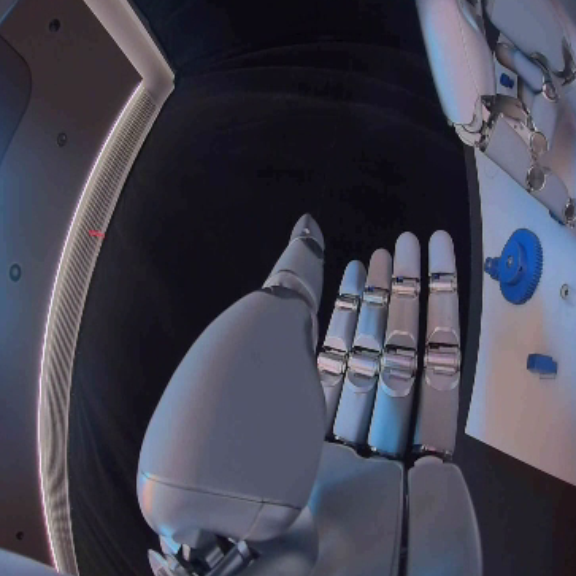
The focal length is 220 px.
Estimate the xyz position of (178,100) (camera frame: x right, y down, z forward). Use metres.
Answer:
(-0.729, -1.029, 1.175)

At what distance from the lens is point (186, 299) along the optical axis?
693mm

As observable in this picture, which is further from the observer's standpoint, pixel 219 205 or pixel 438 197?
pixel 219 205

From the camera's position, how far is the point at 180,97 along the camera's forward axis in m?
1.188

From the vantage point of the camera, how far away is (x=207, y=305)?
0.666 meters

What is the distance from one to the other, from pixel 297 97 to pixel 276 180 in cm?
41.7

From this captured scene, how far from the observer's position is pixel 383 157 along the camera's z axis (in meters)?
0.665

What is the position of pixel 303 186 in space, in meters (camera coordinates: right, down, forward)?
(0.052, -0.272, 0.703)

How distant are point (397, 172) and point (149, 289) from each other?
0.954m

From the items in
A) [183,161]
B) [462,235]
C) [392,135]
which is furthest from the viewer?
[183,161]

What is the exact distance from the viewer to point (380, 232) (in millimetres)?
595

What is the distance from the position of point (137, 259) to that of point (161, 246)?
148mm

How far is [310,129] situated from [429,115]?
0.500 metres

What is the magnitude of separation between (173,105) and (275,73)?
2.375ft

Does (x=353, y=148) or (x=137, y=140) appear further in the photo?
(x=137, y=140)

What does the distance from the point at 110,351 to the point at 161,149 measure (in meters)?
0.886

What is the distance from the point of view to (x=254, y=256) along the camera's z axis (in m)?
0.672

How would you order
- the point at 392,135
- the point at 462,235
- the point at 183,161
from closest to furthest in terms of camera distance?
the point at 462,235 < the point at 392,135 < the point at 183,161

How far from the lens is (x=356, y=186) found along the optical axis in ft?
2.154

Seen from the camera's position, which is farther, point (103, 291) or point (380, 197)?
point (103, 291)

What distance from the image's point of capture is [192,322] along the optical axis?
662mm

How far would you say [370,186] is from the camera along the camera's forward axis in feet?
2.114

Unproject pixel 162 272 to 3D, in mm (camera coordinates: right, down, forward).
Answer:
(-478, -57, 755)
